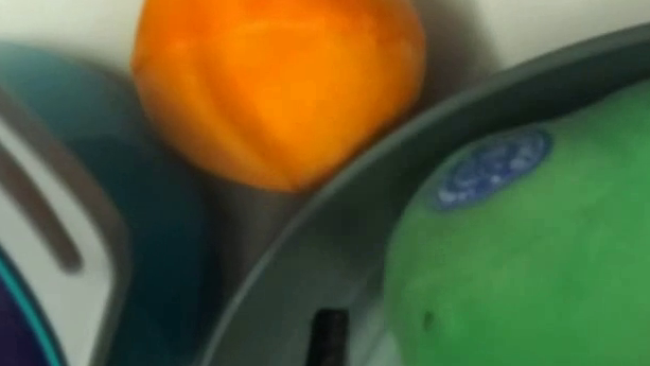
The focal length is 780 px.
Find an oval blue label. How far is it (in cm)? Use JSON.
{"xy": [490, 167], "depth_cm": 13.0}
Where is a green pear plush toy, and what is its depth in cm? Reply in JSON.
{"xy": [599, 286], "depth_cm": 11.7}
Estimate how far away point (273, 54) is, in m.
0.134
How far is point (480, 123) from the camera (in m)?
0.145
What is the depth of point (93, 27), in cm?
18.5
